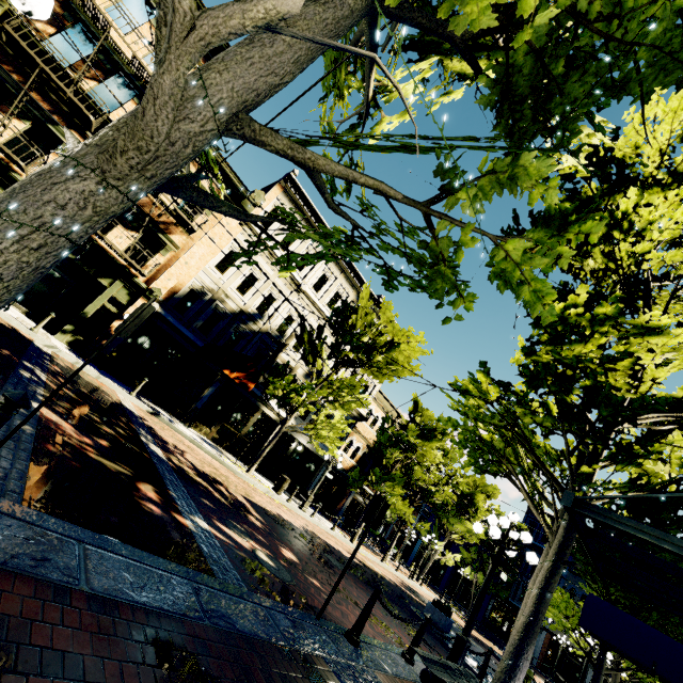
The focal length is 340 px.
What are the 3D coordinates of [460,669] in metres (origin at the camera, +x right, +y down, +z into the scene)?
(1.99, 5.49, 5.71)

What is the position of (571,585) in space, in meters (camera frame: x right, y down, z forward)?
(24.18, 25.64, 35.91)

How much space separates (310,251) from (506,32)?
19.8 meters

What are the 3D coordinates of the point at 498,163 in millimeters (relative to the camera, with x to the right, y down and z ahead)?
(958, -1081, 2078)

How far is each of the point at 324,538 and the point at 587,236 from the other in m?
15.6

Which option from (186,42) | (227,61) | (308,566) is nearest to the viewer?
(186,42)

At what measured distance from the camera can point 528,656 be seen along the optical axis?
7.07m

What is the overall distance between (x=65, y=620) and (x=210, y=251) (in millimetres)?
17545

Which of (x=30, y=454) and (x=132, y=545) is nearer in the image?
(x=132, y=545)

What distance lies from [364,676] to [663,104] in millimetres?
14365

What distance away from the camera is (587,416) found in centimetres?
762

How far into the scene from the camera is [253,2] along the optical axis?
1.05 m

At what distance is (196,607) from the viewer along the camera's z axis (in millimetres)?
3367

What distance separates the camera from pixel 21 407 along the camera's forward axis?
2.49 metres

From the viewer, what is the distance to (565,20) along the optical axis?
2496 millimetres

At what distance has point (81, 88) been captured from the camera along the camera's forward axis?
43.1ft

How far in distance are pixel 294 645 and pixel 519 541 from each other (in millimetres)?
43836

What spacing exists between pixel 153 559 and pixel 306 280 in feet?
62.6

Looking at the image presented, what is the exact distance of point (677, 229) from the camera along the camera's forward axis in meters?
7.96

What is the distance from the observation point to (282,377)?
17625 mm

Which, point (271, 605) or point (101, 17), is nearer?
point (271, 605)

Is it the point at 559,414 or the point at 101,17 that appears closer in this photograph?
the point at 559,414

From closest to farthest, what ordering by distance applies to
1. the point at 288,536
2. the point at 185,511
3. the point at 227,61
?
the point at 227,61 < the point at 185,511 < the point at 288,536
